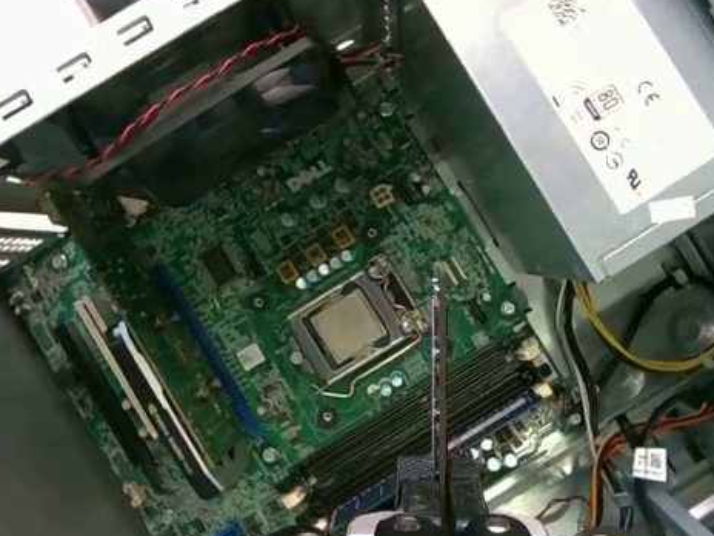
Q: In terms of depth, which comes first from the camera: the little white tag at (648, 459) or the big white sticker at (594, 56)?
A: the big white sticker
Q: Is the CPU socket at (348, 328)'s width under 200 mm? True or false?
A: true
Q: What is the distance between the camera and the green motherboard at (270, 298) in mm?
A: about 343 mm
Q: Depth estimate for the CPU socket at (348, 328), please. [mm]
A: about 338 mm
